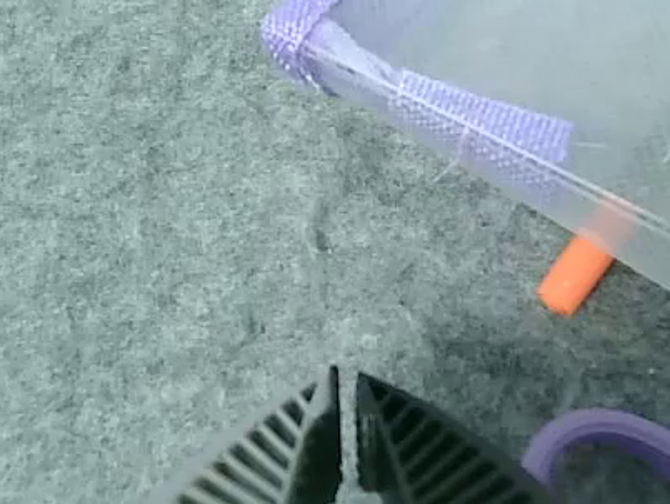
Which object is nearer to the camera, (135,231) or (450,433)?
(450,433)

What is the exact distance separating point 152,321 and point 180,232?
0.078 ft

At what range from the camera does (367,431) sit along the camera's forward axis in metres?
0.120

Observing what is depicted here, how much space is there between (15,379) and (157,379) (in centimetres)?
3.7

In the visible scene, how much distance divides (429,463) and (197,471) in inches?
1.25

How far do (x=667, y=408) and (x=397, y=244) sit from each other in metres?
0.070

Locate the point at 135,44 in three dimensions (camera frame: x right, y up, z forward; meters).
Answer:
(-0.056, 0.059, 0.223)

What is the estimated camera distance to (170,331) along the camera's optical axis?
18.6 centimetres

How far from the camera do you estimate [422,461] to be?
0.344ft

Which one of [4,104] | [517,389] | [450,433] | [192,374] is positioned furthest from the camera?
[4,104]

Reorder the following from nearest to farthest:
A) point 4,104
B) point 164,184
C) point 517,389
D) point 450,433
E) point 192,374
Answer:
point 450,433 < point 517,389 < point 192,374 < point 164,184 < point 4,104

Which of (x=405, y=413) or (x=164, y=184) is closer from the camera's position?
(x=405, y=413)

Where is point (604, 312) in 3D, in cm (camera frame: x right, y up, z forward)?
(5.9, -1.3, 16.2)

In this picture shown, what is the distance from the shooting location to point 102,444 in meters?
0.179

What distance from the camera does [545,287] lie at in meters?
0.164

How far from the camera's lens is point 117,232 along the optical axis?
20.0 cm

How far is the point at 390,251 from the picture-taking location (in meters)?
0.180

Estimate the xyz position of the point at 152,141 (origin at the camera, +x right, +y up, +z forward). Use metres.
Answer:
(-0.049, 0.030, 0.208)

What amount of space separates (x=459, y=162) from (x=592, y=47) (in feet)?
0.151

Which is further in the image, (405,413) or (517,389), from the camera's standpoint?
(517,389)

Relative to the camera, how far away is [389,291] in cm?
17.6

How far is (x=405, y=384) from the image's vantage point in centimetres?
16.7
